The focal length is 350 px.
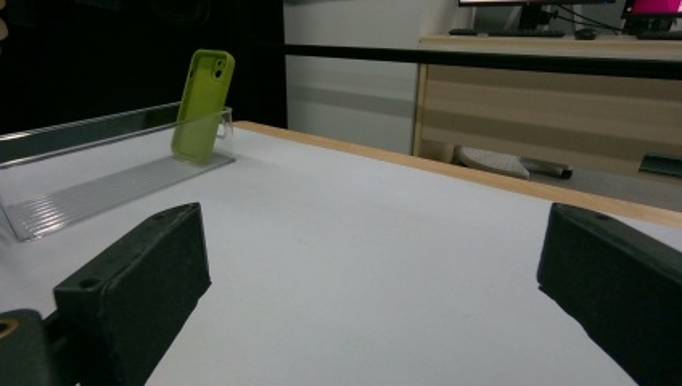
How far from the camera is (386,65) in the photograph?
1.493m

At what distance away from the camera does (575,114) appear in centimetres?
120.7

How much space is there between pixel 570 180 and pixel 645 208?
67.80 inches

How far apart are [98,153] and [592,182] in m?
2.213

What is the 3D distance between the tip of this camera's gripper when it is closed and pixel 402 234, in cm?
22.1

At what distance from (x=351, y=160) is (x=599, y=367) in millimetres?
358

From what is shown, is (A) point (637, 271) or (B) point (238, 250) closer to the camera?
(A) point (637, 271)

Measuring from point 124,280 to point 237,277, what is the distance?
21.9cm

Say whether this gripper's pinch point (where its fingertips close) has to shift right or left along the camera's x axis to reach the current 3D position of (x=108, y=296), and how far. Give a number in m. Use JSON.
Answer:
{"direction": "left", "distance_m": 0.046}

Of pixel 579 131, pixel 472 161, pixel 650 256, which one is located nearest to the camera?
pixel 650 256

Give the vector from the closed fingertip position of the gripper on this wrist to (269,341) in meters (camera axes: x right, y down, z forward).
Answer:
(-0.053, 0.085, 0.102)

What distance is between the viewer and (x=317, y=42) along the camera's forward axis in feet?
5.318

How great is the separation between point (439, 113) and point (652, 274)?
1.497 meters

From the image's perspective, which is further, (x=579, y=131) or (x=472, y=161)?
(x=472, y=161)

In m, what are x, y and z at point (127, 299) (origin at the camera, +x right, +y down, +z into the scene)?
(-0.037, 0.019, 0.061)

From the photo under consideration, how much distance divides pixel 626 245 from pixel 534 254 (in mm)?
246

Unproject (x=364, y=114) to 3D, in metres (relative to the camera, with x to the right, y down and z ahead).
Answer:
(0.112, -0.363, 1.640)

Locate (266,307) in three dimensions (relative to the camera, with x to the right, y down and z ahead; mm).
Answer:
(-51, 80, 240)

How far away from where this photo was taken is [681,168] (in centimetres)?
110.3

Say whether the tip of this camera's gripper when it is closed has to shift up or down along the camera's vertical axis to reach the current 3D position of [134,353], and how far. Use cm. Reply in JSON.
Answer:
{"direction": "down", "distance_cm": 2.2}

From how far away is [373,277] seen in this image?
0.883ft

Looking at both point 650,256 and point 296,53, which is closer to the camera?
point 650,256

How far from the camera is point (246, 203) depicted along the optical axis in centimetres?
37.8

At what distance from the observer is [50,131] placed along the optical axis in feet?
1.233

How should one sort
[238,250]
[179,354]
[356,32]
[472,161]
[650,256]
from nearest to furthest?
[650,256] < [179,354] < [238,250] < [356,32] < [472,161]

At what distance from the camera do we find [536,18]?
61.48 inches

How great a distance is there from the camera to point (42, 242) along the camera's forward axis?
0.313 m
